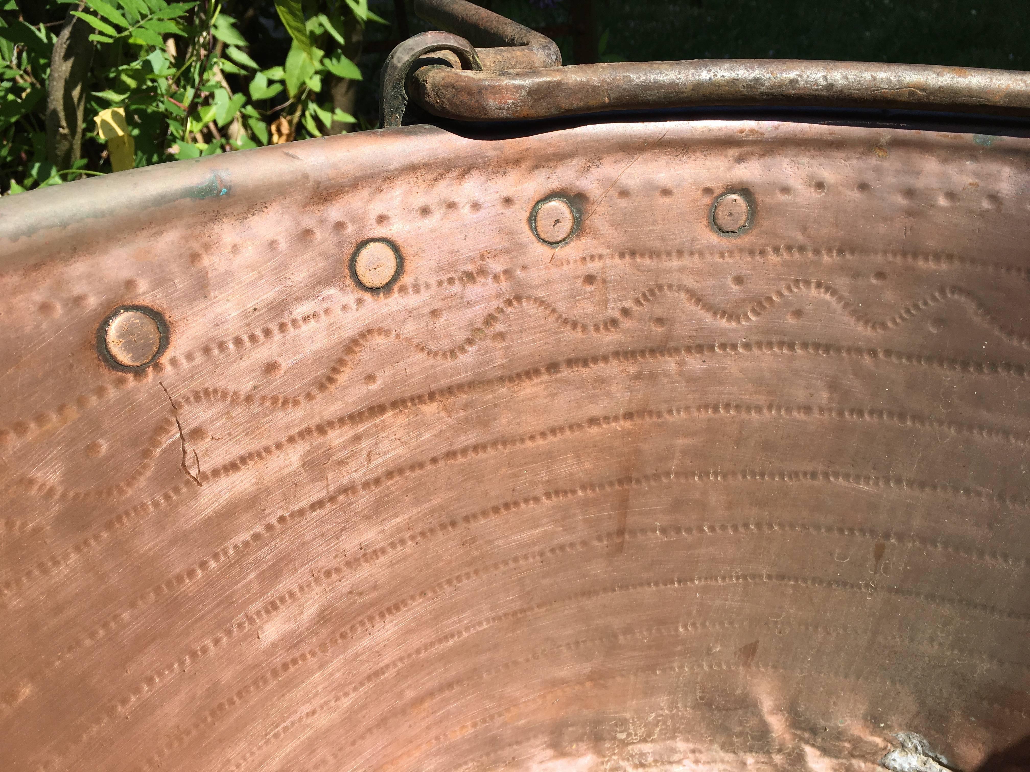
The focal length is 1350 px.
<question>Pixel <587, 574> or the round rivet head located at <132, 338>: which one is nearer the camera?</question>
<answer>The round rivet head located at <132, 338>.</answer>
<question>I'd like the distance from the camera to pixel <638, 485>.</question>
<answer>49.7 cm.</answer>
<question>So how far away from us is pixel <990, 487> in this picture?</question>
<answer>50.1 cm.</answer>
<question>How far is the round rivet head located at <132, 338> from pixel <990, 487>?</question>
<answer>31.2 cm.</answer>
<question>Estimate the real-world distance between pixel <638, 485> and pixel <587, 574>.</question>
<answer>3.9 cm.</answer>
